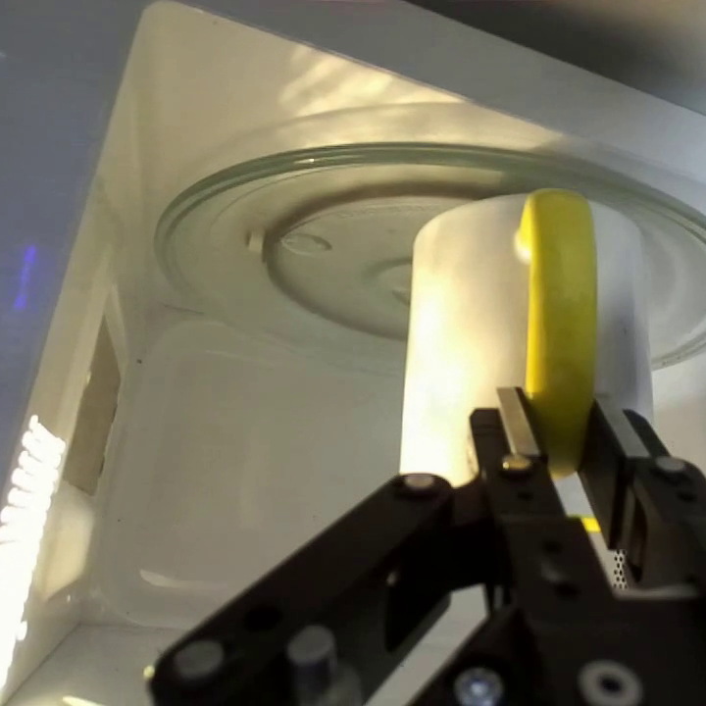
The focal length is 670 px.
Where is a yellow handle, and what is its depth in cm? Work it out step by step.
Position in the image: (555, 228)
Endpoints: (555, 189), (567, 474)
Apparent size = √((567 - 555)² + (474 - 189)²) = 285 px
Actual size ≈ 7.3 cm
Depth = focal length × actual size / apparent size = 670 × 7.3 / 285 = 17.2 cm
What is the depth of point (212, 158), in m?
0.24
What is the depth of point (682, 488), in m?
0.12
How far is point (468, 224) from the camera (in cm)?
19.3
